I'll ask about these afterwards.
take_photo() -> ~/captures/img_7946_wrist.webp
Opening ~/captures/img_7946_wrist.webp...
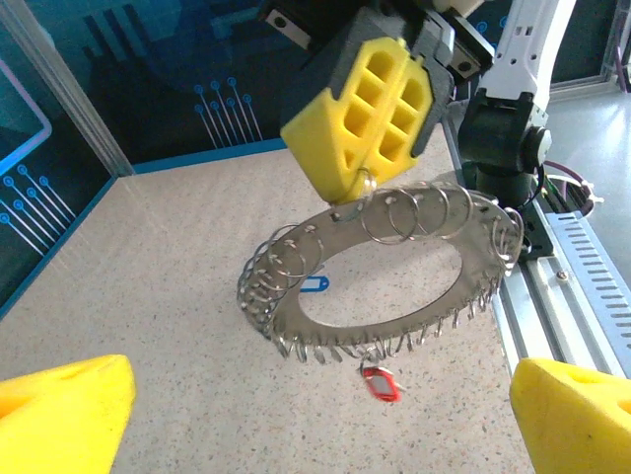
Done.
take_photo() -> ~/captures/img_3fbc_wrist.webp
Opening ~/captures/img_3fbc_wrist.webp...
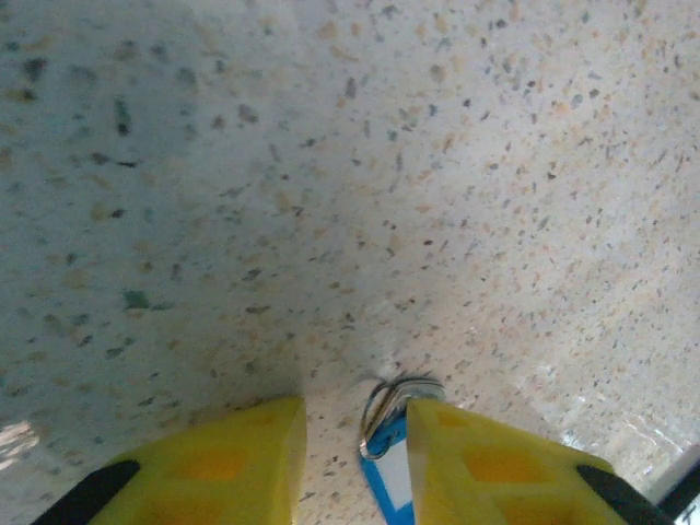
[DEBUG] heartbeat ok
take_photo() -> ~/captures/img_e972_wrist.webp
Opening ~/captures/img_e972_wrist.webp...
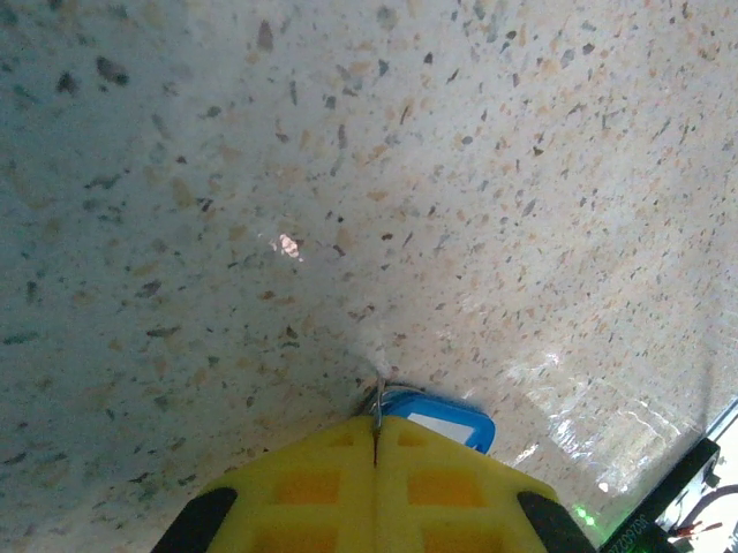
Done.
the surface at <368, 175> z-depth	0.075 m
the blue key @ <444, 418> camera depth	0.111 m
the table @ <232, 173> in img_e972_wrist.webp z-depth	0.062 m
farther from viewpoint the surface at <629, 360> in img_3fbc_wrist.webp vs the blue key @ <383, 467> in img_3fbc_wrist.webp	the surface at <629, 360> in img_3fbc_wrist.webp
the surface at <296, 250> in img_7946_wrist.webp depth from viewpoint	0.155 m
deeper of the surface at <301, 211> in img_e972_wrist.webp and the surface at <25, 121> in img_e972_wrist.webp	the surface at <301, 211> in img_e972_wrist.webp
